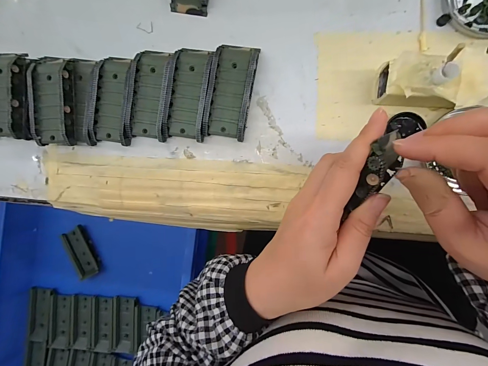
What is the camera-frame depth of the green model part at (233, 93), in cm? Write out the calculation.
Edge pixels: (238, 46), (221, 135)
True span parallel to the image plane ≈ 9.5 cm
Span in the image = √((238 − 221)² + (135 − 46)²) = 91 px
Focal length ≈ 250 px
Depth = focal length × true span / span in the image = 250 × 9.5 / 91 = 26.1 cm
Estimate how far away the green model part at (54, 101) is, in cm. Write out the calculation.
Edge pixels: (49, 57), (52, 143)
True span parallel to the image plane ≈ 9.9 cm
Span in the image = √((52 − 49)² + (143 − 57)²) = 86 px
Depth = focal length × true span / span in the image = 250 × 9.9 / 86 = 28.8 cm
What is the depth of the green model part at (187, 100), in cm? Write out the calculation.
Edge pixels: (195, 49), (183, 137)
True span parallel to the image plane ≈ 9.5 cm
Span in the image = √((195 − 183)² + (137 − 49)²) = 89 px
Depth = focal length × true span / span in the image = 250 × 9.5 / 89 = 26.7 cm
